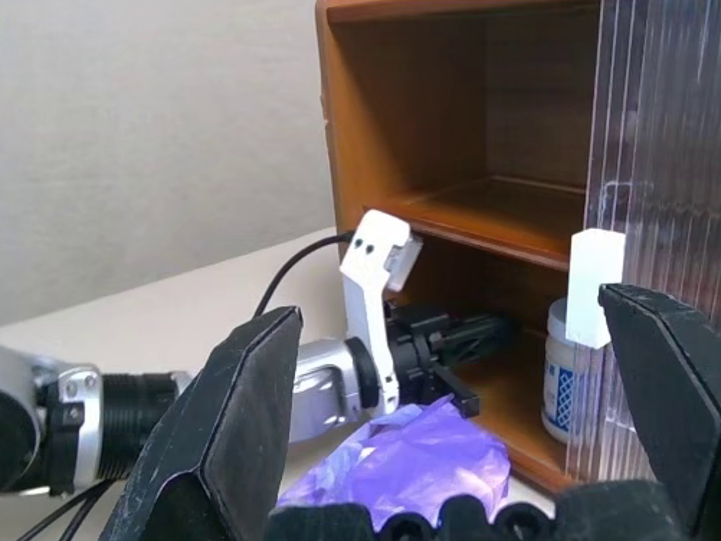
Prompt: How far is the surface at (717, 228) from me, looking through this camera?
Response: 24.6 centimeters

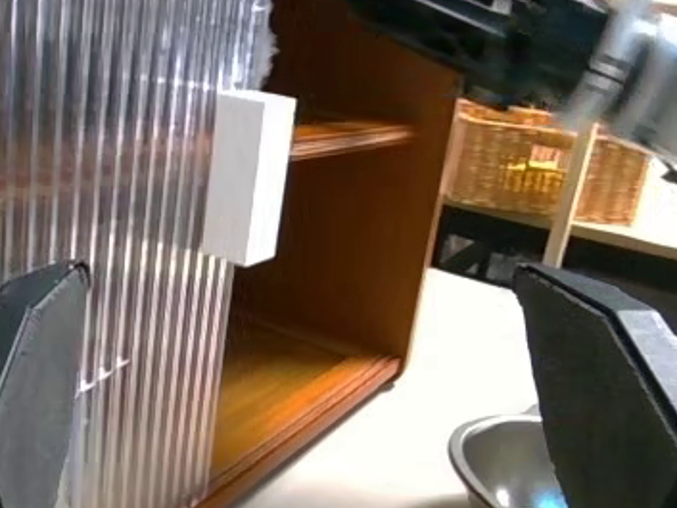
Prompt: How far is the surface at (269, 177) from me, looking through this camera?
Response: 24.1 centimeters

